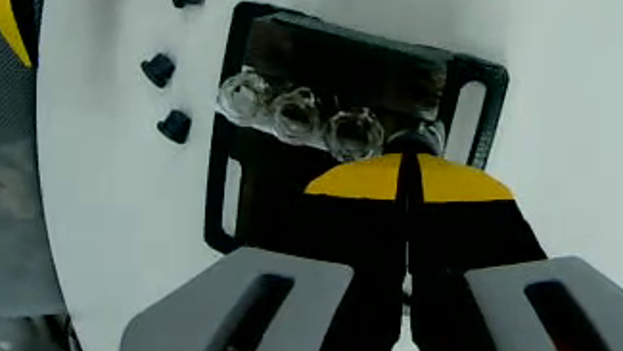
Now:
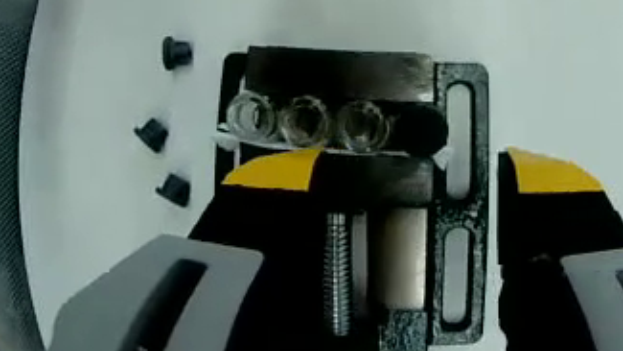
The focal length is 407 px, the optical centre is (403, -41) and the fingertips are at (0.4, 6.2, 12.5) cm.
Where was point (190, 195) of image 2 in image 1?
[189, 133]
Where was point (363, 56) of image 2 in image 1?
[373, 49]
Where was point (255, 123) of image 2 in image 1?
[249, 108]
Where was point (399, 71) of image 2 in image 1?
[411, 83]
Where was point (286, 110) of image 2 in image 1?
[281, 98]
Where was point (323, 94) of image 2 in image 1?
[320, 90]
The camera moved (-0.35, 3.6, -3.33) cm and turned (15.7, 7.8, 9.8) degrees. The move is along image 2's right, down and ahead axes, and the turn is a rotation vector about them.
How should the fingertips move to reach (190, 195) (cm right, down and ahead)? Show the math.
Match in image 1: (189, 133)
Lens distortion: large, but it mostly cancels out here
Without the rotation = (189, 133) rotated by (-15.7, -7.8, -9.8) degrees = (112, 367)
Parallax in y = 367 − 195 = 172 px
Pixels from centre = 367 − (-41) = 408 px
Depth = (focal length × move down − pixels from centre × move ahead) / parallax = (407 × 3.6 − 408 × (-3.33)) / 172 = (1465.2 − (-1358.64)) / 172 = 2823.84 / 172 = 16.4 cm
Right of the camera ≈ -11.0 cm
Down from the camera ≈ 12.2 cm
From the fingertips = (right, down, depth) − fingertips = (-11.0, 12.2, 16.4) − (0.4, 6.2, 12.5) = (-11.4, 6.0, 3.9) cm
Between the fingers? no
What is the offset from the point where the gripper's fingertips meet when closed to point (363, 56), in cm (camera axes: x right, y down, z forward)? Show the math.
Match in image 1: (373, 49)
Lens distortion: small
Without the rotation = (373, 49) rotated by (-15.7, -7.8, -9.8) degrees = (338, 189)
Parallax in y = 189 − 56 = 133 px
Pixels from centre = 189 − (-41) = 230 px
Depth = (focal length × move down − pixels from centre × move ahead) / parallax = (407 × 3.6 − 230 × (-3.33)) / 133 = (1465.2 − (-765.9)) / 133 = 2231.1 / 133 = 16.8 cm
Right of the camera = (x − centre x) × depth / focal length = (363 − 403) × 16.8 / 407 = -1.7 cm
Down from the camera = (y − centre y) × depth / focal length = (56 − (-41)) × 16.8 / 407 = 4.0 cm
From the fingertips = (right, down, depth) − fingertips = (-1.7, 4.0, 16.8) − (0.4, 6.2, 12.5) = (-2.1, -2.2, 4.3) cm
Between the fingers? no
